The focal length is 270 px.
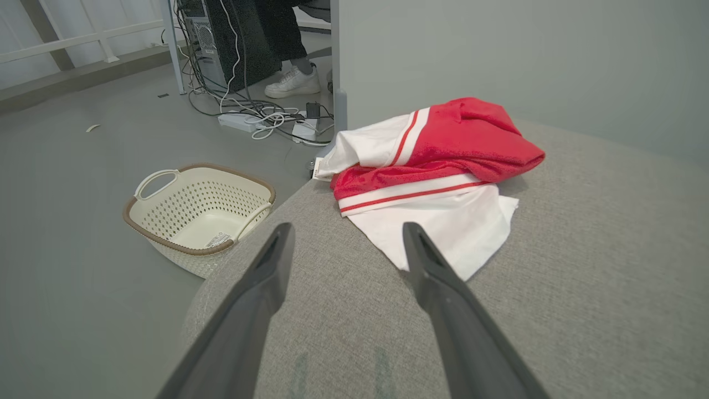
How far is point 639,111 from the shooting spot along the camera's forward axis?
51.8 centimetres

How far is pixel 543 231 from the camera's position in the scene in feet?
0.708

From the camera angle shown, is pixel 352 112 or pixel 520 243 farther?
pixel 352 112

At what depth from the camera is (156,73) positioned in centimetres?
170.4

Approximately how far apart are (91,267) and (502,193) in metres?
0.879

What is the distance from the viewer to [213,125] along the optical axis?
1.203m

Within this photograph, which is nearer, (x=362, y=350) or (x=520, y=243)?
(x=362, y=350)

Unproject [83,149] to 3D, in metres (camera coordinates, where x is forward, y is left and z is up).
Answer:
(1.045, 1.088, 0.253)

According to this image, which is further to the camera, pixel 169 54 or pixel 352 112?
pixel 169 54

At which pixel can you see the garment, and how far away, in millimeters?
(438, 165), 225 millimeters

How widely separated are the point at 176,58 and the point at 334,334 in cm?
165.5

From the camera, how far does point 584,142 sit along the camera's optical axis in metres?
0.336

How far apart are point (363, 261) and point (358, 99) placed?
728 mm

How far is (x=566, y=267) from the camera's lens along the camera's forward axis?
0.191 m

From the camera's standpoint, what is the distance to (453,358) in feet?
0.209

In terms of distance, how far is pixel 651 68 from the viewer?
47.2 cm

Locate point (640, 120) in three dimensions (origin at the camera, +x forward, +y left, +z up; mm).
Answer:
(526, -584, 188)

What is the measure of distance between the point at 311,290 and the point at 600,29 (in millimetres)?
694
